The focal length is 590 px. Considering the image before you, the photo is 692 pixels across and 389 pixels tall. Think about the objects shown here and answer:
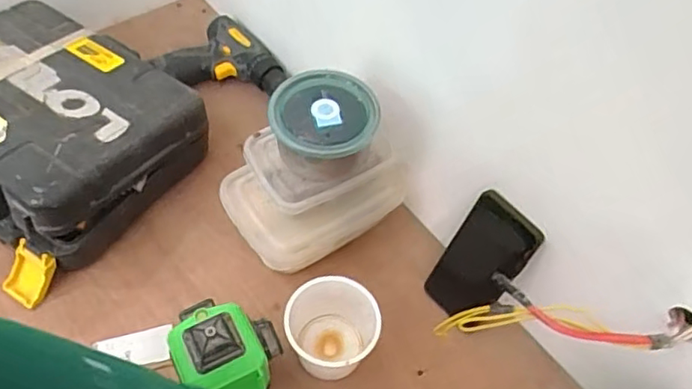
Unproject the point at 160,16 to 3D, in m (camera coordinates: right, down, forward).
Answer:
(-0.297, -0.285, 0.946)

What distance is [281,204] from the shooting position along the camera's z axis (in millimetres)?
634

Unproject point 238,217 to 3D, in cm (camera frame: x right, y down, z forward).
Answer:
(-12.4, 2.6, 68.3)

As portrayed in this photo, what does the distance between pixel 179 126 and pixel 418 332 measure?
1.210 feet

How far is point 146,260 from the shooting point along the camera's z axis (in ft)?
2.335

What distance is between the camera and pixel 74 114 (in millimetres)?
680

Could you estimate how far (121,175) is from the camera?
2.153 feet

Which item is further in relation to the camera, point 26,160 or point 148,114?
point 148,114

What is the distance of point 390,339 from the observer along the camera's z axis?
0.679 metres

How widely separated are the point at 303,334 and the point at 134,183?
0.260 m

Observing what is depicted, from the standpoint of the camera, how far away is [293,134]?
0.602m

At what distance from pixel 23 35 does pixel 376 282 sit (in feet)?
1.793

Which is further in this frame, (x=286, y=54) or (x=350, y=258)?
(x=286, y=54)

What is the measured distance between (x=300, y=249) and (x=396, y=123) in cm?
17.7

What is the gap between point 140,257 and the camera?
716 mm

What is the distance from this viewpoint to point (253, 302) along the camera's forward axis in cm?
69.9

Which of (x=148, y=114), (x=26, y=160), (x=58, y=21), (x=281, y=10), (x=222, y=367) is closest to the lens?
(x=222, y=367)

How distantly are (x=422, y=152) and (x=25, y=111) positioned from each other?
454 millimetres

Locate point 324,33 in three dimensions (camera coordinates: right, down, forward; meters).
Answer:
(-0.040, -0.300, 1.099)

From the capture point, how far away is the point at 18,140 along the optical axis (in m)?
0.639

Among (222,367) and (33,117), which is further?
(33,117)

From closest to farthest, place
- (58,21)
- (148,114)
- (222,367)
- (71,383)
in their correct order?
(71,383), (222,367), (148,114), (58,21)

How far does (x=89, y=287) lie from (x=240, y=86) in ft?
1.172
